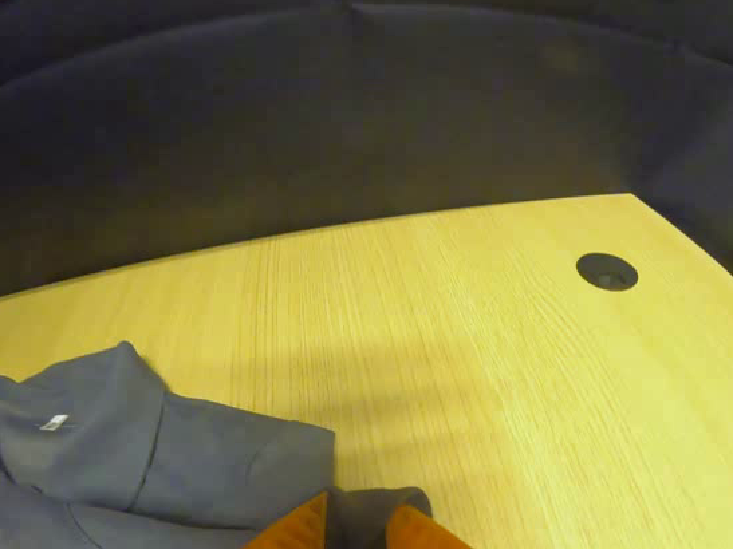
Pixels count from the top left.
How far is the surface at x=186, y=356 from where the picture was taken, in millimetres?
295 millimetres.
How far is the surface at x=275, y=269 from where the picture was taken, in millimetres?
377 millimetres.
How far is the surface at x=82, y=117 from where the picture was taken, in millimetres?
253 millimetres.
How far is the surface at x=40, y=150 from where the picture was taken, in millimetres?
261 millimetres.
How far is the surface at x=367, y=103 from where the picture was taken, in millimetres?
310 millimetres.
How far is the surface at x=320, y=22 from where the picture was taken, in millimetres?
246 millimetres.
